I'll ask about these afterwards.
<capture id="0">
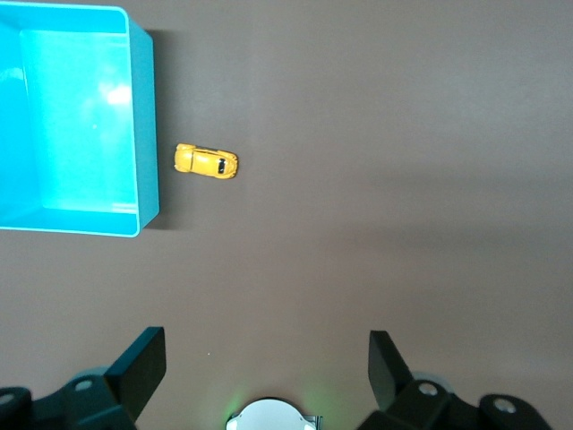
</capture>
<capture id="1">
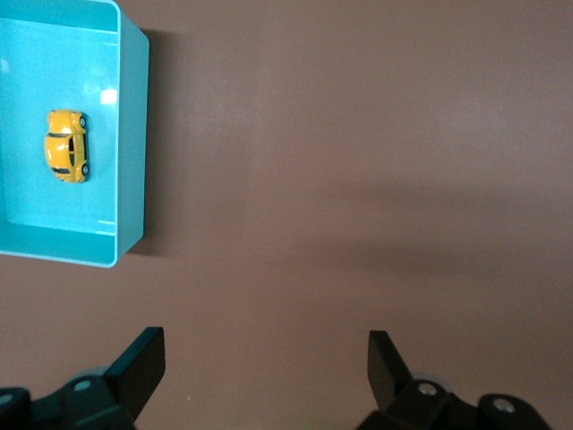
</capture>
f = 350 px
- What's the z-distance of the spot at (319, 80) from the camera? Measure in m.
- 0.490 meters
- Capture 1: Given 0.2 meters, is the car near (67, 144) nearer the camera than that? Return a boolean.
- false
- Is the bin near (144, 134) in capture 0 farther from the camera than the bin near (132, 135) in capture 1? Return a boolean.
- true
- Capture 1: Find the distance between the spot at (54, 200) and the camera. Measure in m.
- 0.539 meters
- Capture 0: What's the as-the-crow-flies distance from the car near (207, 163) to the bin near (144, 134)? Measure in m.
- 0.106 meters
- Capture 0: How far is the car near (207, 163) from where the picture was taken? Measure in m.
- 0.574 meters
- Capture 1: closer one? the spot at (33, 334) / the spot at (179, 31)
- the spot at (179, 31)
